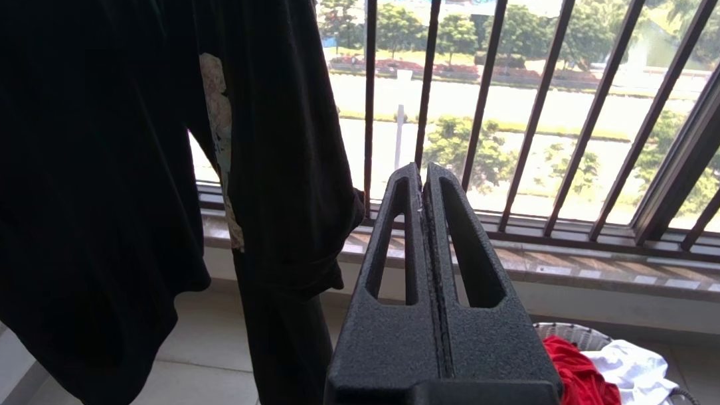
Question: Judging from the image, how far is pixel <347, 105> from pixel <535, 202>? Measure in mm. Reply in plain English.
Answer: The straight-line distance between pixel <347, 105> and pixel <535, 202> is 572 millimeters.

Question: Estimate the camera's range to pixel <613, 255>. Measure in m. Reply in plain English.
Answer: From where the picture was taken, pixel <613, 255> is about 1.165 meters away.

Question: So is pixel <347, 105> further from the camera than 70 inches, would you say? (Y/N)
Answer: N

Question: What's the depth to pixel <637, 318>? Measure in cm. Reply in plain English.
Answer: The z-distance from the camera to pixel <637, 318> is 121.3 centimeters.

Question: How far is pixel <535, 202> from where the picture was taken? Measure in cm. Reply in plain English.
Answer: Pixel <535, 202> appears at a camera distance of 116.6 centimeters.

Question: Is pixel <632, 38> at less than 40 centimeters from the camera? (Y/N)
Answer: N

